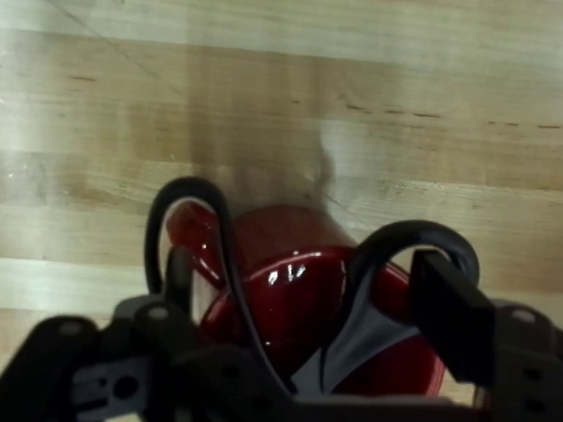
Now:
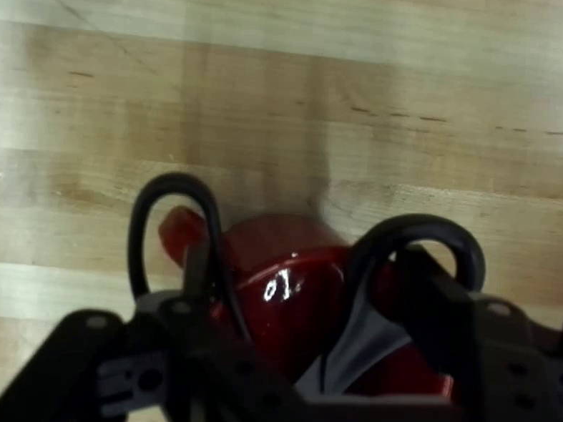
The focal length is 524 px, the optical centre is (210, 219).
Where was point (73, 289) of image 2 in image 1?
[82, 282]
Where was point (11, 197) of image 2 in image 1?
[21, 197]
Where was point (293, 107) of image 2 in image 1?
[290, 106]
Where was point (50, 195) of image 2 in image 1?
[58, 194]
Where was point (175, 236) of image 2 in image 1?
[183, 232]
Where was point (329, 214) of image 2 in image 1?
[326, 208]
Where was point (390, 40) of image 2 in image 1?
[385, 39]
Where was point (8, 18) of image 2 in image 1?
[12, 26]
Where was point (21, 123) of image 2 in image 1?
[29, 126]
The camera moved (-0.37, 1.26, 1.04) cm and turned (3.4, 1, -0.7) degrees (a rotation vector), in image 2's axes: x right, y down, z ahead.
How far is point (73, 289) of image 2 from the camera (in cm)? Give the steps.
Same point in image 1: (82, 282)
Lens distortion: small
Corrected for the turn = (82, 282) rotated by (-3.4, -1, 0.7) degrees = (70, 313)
Shift in y = 313 - 289 = 24 px
Pixels from centre = 313 - 219 = 94 px
Depth = (focal length × move down - pixels from centre × move ahead) / shift = (524 × 1.26 - 94 × 1.04) / 24 = (660.24 - 97.76) / 24 = 562.48 / 24 = 23.4 cm
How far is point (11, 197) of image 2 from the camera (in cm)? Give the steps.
Same point in image 1: (21, 197)
Lens distortion: small
Corrected for the turn = (21, 197) rotated by (-3.4, -1, 0.7) degrees = (11, 226)
Shift in y = 226 - 197 = 29 px
Pixels from centre = 226 - 219 = 7 px
Depth = (focal length × move down - pixels from centre × move ahead) / shift = (524 × 1.26 - 7 × 1.04) / 29 = (660.24 - 7.28) / 29 = 652.96 / 29 = 22.5 cm
